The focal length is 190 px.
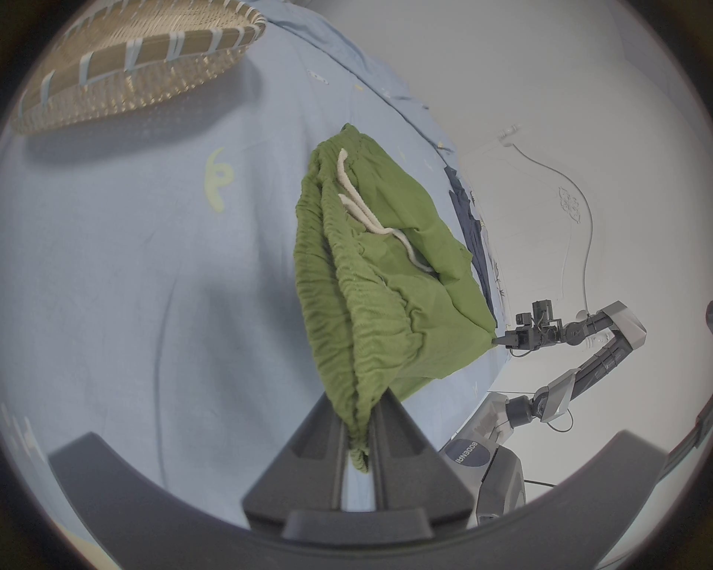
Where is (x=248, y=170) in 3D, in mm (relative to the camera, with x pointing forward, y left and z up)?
(128, 87, 92)

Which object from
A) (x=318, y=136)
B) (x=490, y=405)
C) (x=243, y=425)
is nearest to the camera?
(x=243, y=425)

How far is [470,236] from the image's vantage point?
61.9cm

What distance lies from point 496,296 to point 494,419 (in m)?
0.617

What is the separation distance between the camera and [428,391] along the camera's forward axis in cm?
22.2

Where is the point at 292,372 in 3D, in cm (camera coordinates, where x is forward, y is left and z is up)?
(11.8, 4.2, -5.8)

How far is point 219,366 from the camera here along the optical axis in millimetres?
89

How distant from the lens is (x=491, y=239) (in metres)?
0.976

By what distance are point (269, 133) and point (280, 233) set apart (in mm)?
113

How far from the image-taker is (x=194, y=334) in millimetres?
84

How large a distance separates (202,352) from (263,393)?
0.044 m

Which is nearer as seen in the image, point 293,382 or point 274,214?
point 293,382

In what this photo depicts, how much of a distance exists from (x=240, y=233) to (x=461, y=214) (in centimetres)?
70.9

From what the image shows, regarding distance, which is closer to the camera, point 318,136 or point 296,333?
point 296,333

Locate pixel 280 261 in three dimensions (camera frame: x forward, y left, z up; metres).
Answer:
(0.134, 0.055, 0.017)

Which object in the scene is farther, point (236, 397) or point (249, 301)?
point (249, 301)

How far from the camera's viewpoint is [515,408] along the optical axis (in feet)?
1.215

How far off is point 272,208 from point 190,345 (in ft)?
0.366

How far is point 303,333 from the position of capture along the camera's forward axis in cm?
13.2

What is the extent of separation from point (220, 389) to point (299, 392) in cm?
5.1

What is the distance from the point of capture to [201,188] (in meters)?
0.101

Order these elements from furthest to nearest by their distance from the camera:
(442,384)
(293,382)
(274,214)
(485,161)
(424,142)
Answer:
1. (485,161)
2. (424,142)
3. (442,384)
4. (274,214)
5. (293,382)

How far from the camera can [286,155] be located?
6.21 inches
